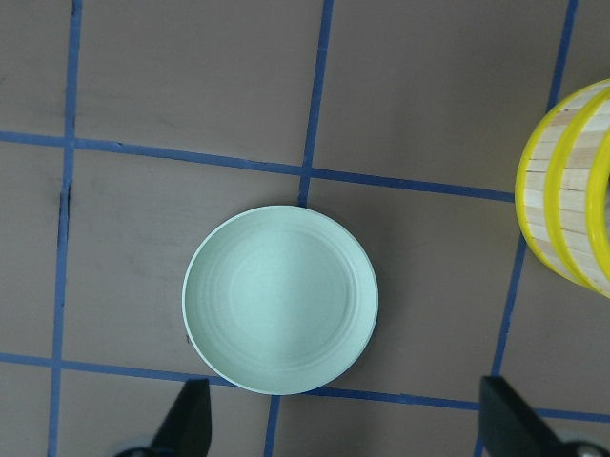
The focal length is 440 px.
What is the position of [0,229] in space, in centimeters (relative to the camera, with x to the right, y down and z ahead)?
(-32.3, 0.2, 46.0)

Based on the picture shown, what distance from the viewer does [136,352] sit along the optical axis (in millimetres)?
482

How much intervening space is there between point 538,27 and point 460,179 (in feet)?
0.560

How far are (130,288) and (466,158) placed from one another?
382 millimetres

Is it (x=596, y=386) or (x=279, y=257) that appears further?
(x=596, y=386)

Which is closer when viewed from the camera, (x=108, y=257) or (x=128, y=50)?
(x=128, y=50)

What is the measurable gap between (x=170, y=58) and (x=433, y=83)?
0.876 ft

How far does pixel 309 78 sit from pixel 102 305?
0.324 metres

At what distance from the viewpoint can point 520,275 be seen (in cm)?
48.3

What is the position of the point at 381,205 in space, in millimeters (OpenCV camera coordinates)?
(77, -24, 467)

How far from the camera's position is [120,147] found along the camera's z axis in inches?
17.76

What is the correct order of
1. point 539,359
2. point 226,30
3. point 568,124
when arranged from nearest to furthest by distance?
point 568,124
point 226,30
point 539,359

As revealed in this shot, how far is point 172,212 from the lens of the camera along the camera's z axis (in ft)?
1.515

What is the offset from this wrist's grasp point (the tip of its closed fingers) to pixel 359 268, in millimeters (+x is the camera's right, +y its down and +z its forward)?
(41, -16, 300)

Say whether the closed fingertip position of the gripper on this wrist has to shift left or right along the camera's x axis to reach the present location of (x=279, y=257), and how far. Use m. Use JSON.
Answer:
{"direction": "left", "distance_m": 0.043}

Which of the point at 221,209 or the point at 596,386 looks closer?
the point at 221,209

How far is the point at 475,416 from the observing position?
19.93 inches

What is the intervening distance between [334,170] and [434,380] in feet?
0.860

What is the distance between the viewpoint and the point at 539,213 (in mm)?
431

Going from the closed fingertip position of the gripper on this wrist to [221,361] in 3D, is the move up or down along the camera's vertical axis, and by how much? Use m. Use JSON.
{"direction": "down", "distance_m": 0.083}

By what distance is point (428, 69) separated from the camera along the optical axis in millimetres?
449

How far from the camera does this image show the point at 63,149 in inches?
17.72

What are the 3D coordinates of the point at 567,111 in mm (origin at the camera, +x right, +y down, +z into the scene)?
(251, -113, 427)

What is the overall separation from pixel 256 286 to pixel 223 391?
12.8 cm

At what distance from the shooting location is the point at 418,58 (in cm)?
44.7

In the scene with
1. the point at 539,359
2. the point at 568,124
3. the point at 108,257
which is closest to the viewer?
the point at 568,124

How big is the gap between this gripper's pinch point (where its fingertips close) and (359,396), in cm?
36.6
